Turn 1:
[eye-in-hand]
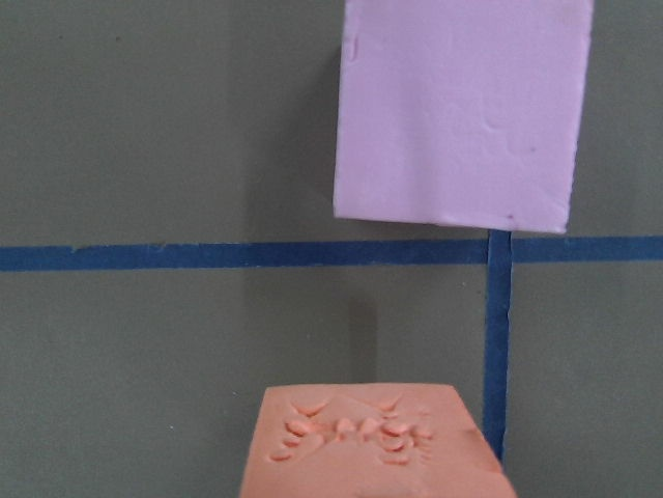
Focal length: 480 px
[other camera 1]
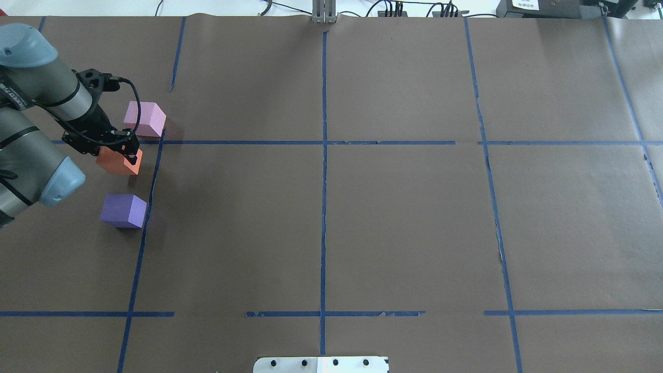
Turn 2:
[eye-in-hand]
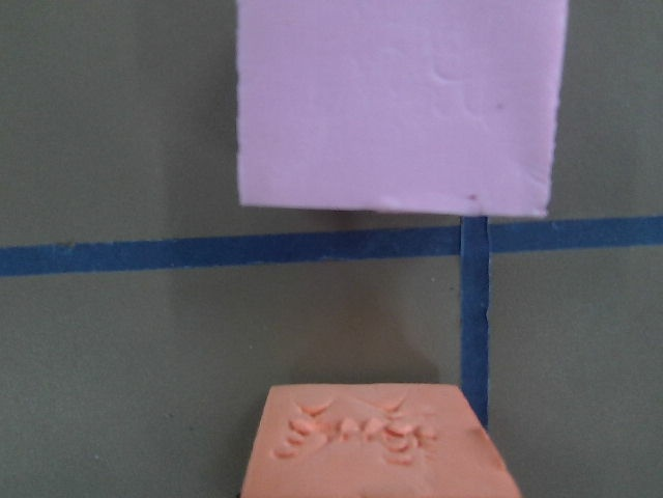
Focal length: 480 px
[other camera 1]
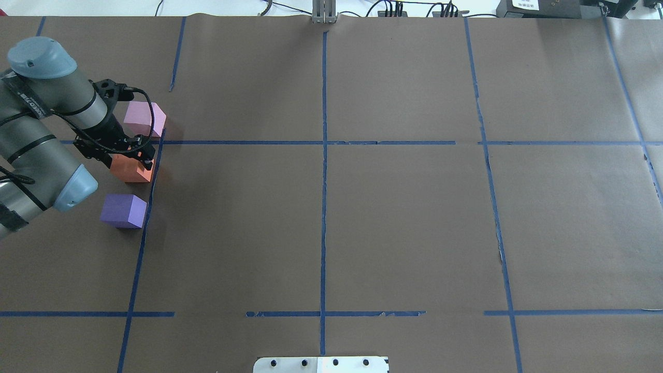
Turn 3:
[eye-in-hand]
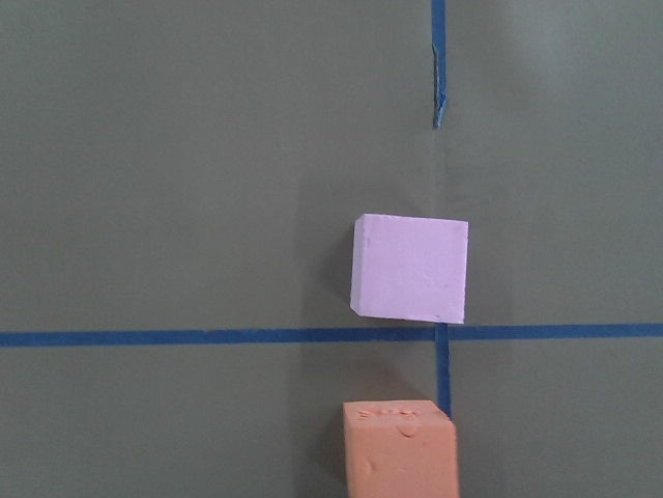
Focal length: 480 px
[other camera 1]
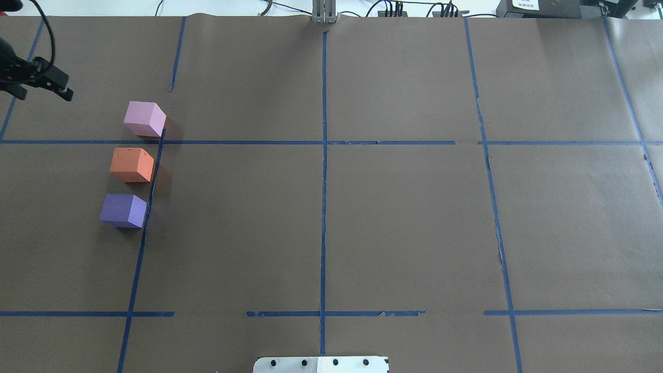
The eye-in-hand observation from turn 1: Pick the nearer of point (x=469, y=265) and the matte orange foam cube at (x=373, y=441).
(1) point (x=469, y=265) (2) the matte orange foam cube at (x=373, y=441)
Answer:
2
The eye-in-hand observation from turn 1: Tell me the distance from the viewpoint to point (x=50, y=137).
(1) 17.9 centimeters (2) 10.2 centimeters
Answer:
1
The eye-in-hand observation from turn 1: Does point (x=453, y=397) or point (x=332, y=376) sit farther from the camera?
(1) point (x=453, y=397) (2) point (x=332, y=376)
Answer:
2
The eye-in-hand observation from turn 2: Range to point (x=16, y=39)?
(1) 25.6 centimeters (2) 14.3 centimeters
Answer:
2
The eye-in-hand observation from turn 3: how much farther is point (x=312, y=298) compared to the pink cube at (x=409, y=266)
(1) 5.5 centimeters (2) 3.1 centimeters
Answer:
1
